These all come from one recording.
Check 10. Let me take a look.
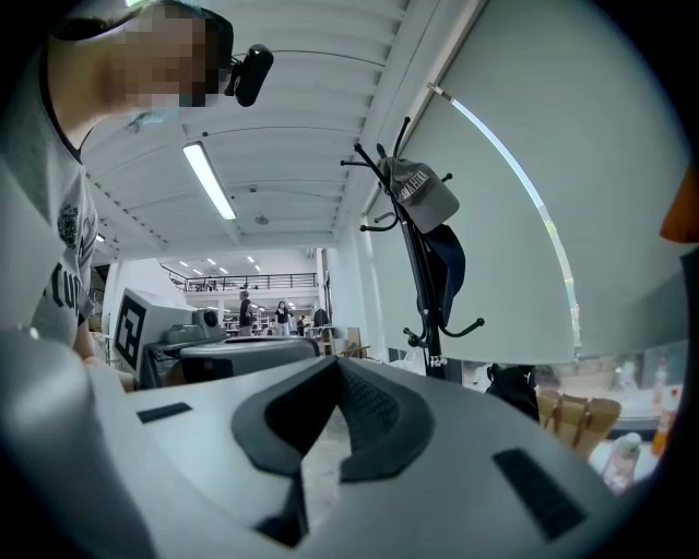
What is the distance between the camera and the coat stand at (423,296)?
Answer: 0.38 m
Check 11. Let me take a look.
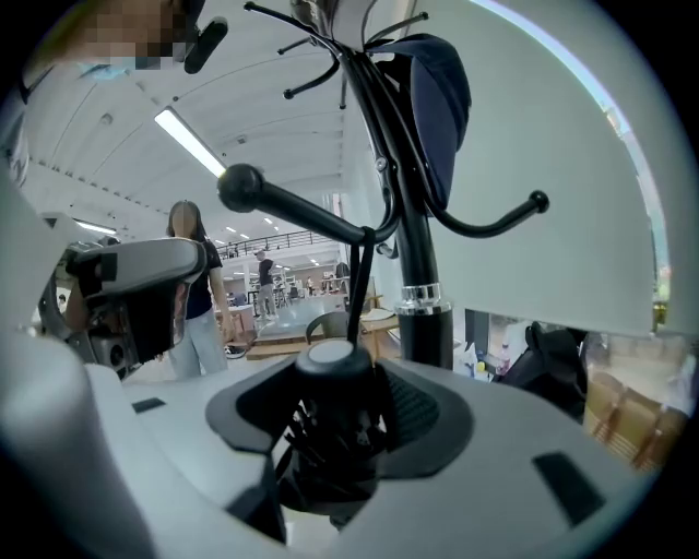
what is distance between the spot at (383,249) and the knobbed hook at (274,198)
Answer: 0.21 m
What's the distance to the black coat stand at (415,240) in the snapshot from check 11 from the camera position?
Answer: 0.13 m
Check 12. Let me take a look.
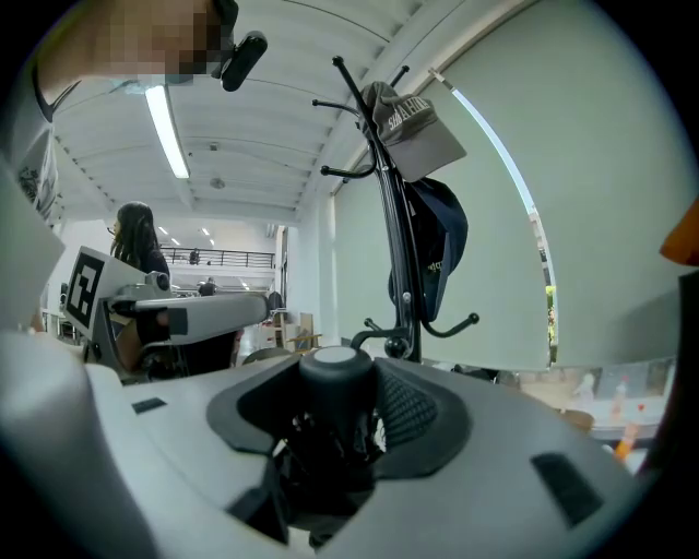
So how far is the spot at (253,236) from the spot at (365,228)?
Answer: 3.37 m
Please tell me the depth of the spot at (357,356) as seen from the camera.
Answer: 0.10 m
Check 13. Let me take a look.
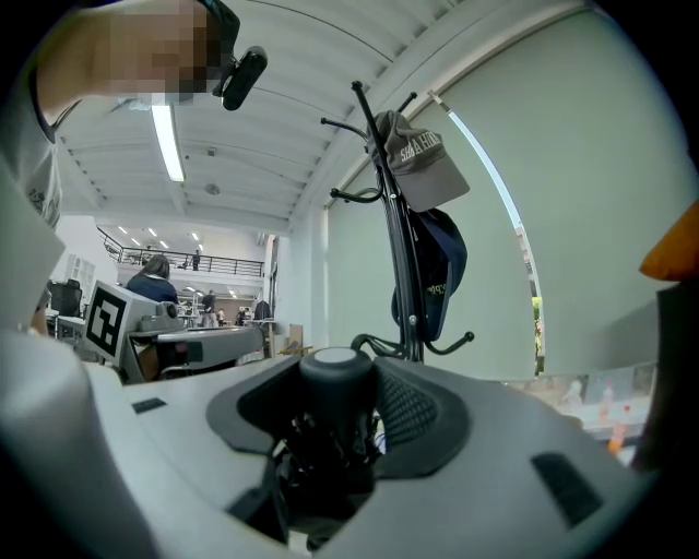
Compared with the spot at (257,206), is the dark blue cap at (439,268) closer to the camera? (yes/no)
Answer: Yes
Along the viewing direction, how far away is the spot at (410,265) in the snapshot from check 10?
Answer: 1.43 m
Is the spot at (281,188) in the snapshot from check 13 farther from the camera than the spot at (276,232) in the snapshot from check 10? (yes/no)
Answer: No
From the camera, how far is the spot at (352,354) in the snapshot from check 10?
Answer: 1.91 m
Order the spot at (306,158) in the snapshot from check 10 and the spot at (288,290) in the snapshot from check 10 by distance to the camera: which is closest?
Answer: The spot at (306,158) in the snapshot from check 10
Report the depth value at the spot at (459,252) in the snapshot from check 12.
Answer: 0.23 m
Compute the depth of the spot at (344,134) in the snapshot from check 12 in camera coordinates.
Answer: 1.34 m
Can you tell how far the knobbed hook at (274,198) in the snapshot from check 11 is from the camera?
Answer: 0.07 m
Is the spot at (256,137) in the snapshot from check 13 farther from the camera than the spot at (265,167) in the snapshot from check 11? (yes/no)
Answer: No
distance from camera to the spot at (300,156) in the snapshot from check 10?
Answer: 1.65 m
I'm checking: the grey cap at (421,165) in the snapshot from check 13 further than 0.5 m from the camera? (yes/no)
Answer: No
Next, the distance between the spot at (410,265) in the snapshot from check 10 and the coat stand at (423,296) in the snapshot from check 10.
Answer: 1.14 m
